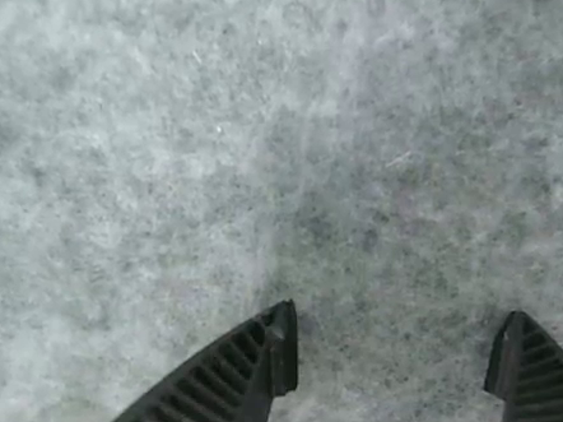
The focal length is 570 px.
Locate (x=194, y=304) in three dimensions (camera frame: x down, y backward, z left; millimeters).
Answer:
(20, -126, 19)

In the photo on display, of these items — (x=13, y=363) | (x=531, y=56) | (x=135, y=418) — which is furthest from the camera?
(x=13, y=363)

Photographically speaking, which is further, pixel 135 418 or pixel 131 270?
pixel 131 270

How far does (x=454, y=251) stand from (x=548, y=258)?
0.019m

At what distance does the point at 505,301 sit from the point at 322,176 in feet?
0.153

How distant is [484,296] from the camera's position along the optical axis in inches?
4.60

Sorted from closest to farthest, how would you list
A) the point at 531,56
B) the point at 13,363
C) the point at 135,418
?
1. the point at 135,418
2. the point at 531,56
3. the point at 13,363

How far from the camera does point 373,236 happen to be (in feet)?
0.391

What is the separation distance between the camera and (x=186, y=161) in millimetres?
124

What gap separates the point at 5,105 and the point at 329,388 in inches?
3.59

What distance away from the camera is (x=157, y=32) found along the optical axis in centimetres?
12.3

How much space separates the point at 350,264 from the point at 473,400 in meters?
0.040

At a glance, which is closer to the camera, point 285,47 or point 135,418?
point 135,418

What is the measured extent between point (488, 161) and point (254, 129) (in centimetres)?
4.9

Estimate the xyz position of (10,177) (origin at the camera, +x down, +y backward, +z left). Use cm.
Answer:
(-0.7, -13.0, 5.7)

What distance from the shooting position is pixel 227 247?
4.87 inches

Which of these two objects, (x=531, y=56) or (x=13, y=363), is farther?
(x=13, y=363)

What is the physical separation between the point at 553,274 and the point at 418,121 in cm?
4.3

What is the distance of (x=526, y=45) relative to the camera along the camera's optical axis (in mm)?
112

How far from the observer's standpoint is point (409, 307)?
11.9cm

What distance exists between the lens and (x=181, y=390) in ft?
0.322

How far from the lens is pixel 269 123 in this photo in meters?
0.121

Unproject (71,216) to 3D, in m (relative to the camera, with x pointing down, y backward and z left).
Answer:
(0.001, -0.129, 0.045)
